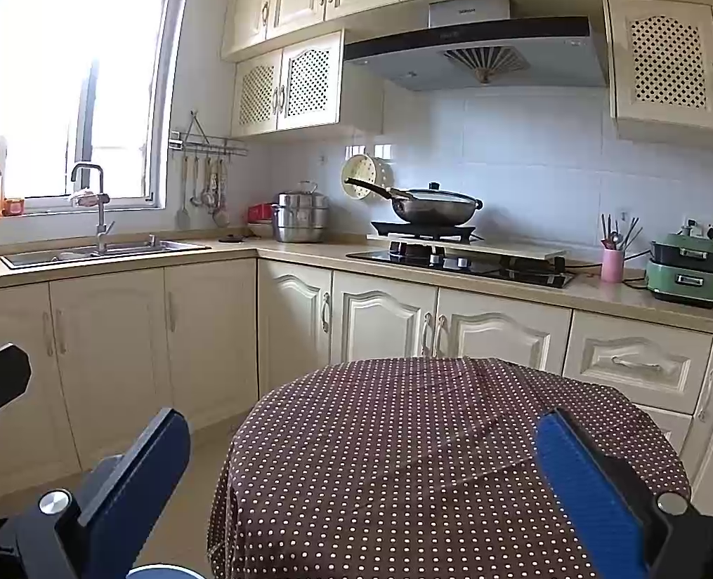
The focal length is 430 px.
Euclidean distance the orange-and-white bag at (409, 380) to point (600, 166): Not found
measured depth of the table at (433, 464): 1.5ft
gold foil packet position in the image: Gold foil packet not visible
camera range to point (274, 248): 5.8ft
